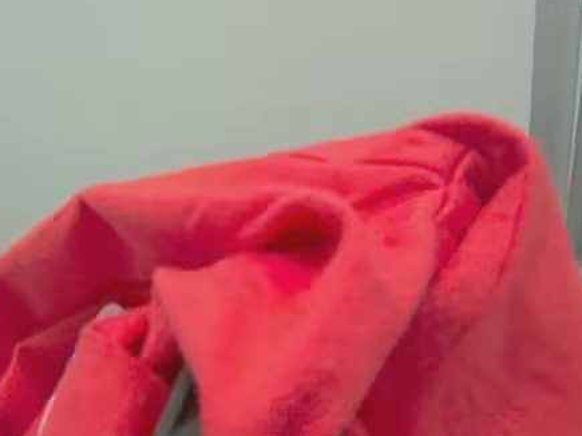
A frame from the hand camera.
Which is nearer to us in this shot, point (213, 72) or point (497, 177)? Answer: point (497, 177)
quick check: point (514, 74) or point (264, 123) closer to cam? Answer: point (514, 74)
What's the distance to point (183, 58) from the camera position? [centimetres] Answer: 76.5 centimeters
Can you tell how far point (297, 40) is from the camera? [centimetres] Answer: 69.7 centimeters
